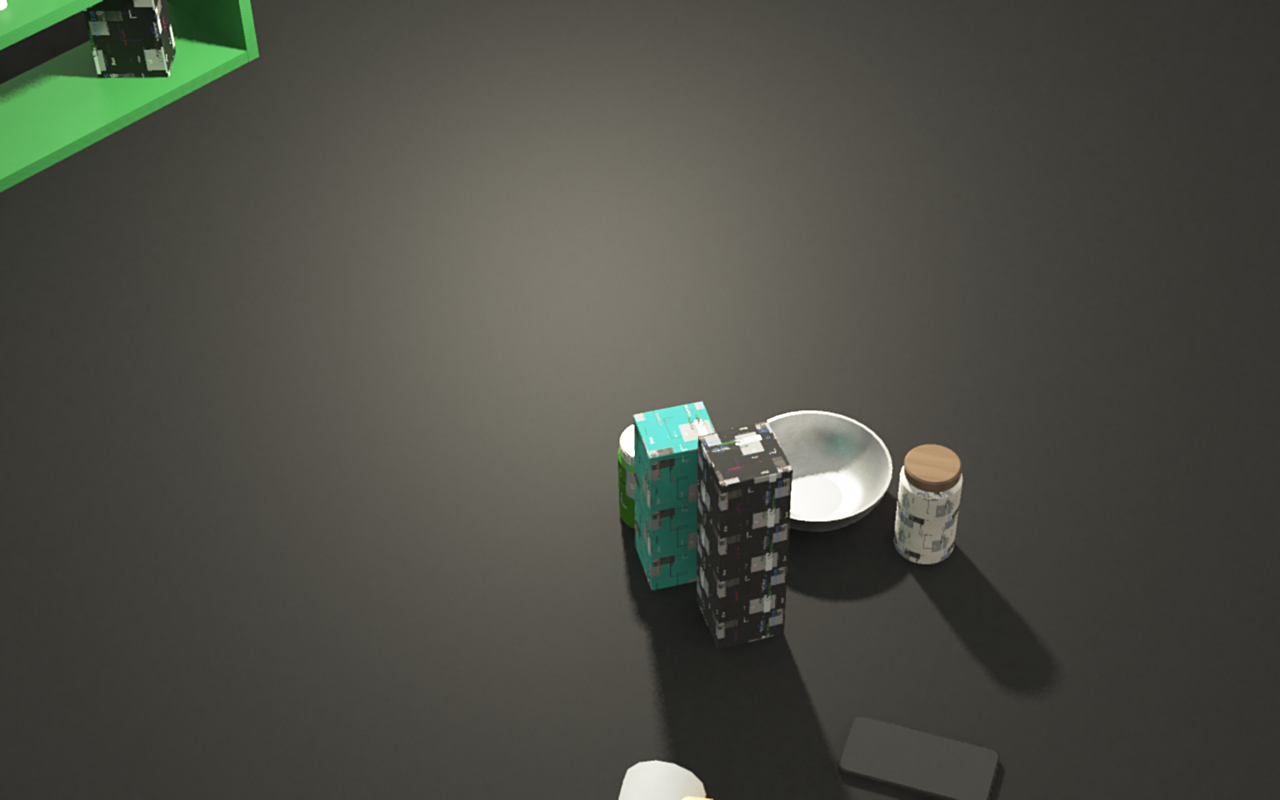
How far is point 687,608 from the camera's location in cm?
211.8

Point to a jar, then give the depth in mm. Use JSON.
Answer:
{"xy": [928, 504], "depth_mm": 2090}

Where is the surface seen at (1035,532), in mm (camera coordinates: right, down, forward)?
(416, 139, 2189)

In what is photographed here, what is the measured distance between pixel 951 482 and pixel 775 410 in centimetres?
30.5

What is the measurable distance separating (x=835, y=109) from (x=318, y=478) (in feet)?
2.978

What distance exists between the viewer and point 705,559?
2.047 meters

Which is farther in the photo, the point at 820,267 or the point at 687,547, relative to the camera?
the point at 820,267

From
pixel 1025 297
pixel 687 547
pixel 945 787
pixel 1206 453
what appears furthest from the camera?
pixel 1025 297

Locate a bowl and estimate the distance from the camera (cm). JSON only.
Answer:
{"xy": [831, 468], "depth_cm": 225.3}

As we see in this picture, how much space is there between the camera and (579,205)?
2604 mm

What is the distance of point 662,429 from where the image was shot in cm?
203.3

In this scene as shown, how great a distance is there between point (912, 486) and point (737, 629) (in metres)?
0.228

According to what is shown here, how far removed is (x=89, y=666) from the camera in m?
2.072

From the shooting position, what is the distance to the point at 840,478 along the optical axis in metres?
2.243

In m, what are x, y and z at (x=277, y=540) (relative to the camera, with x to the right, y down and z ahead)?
(-0.382, 0.148, 2.194)

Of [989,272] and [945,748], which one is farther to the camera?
[989,272]

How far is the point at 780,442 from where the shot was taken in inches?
88.80

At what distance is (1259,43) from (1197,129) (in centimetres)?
23.2

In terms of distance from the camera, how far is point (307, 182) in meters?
2.645
